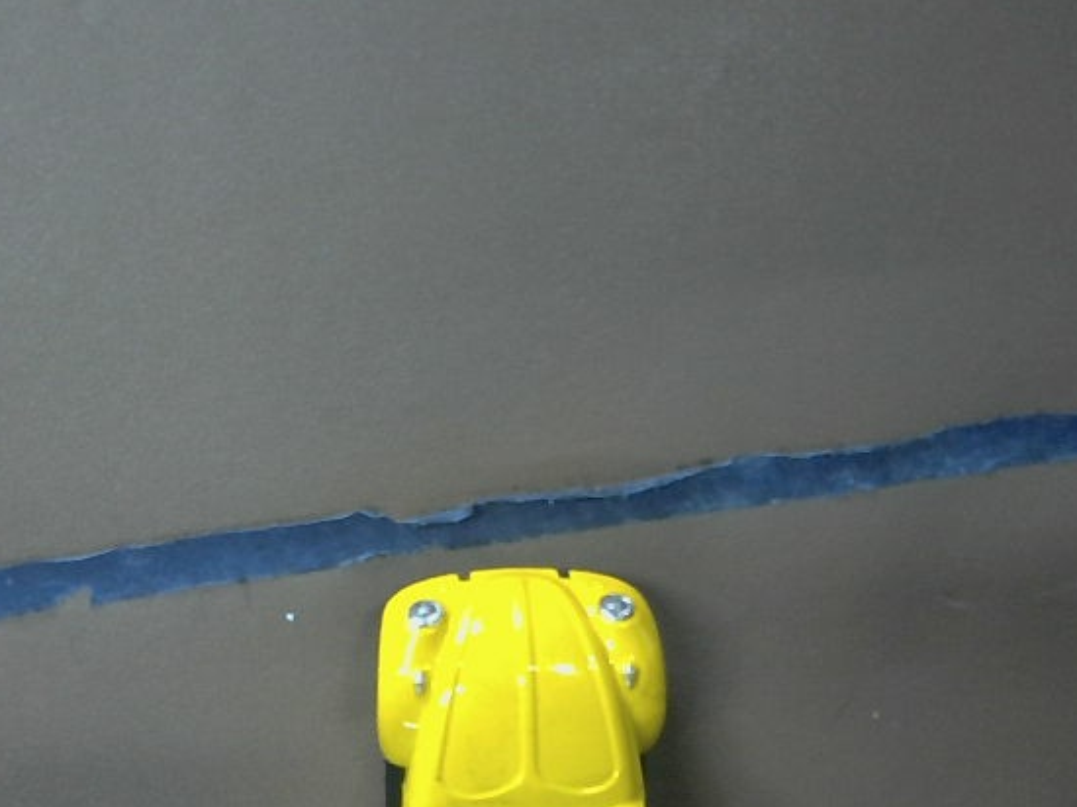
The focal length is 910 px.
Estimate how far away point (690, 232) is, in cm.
16.5
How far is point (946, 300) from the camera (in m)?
0.169
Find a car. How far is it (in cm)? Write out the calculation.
Location: (519, 672)
Edges: (378, 727), (660, 727)
Apparent size = 660 − 378 = 282 px
Physical size ≈ 4.6 cm
Depth = focal length × physical size ÷ apparent size = 910 × 4.6 ÷ 282 = 14.8 cm
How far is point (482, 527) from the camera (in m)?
0.165
